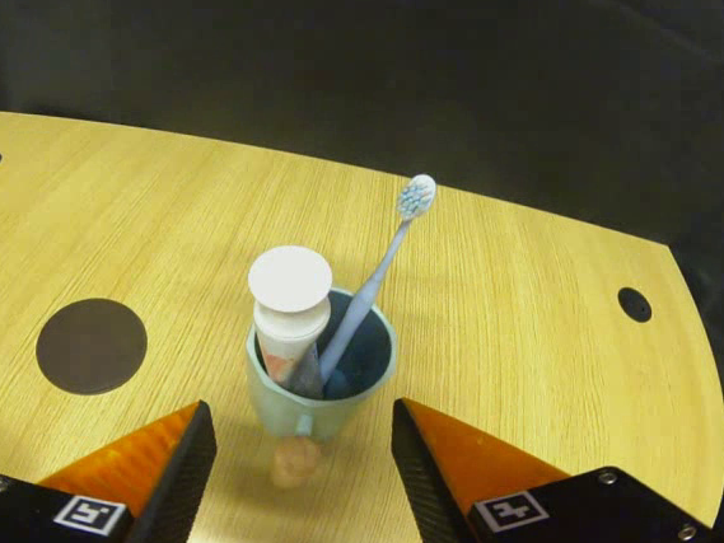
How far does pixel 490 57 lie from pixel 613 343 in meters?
0.316

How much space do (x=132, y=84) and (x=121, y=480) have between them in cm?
47.0

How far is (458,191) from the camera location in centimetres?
44.9

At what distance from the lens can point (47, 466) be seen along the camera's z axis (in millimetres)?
164

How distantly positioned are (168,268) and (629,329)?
0.436m

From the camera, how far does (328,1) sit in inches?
10.75

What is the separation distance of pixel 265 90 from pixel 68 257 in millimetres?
265

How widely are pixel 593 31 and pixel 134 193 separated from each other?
0.452 m

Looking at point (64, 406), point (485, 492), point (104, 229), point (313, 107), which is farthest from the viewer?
point (313, 107)

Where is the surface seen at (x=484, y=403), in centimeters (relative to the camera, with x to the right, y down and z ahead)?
(9.1, 10.9, 27.3)

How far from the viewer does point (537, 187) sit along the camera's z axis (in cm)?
42.1

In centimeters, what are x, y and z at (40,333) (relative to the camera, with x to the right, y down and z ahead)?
(-22.1, 5.7, 21.8)

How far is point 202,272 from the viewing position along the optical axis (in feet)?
0.967

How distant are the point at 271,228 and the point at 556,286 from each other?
0.923 ft

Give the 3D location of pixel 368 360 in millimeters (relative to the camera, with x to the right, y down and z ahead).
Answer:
(4, 53, 211)

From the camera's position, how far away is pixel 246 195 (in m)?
0.370

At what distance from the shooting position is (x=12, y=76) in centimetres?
35.2

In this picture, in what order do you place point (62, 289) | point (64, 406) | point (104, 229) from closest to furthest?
point (64, 406) → point (62, 289) → point (104, 229)

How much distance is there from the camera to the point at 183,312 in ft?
0.878

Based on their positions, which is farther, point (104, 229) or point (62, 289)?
point (104, 229)

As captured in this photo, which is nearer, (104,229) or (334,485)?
(334,485)

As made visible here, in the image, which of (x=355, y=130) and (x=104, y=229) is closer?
(x=104, y=229)

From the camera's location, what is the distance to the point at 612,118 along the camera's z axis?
1.035 feet
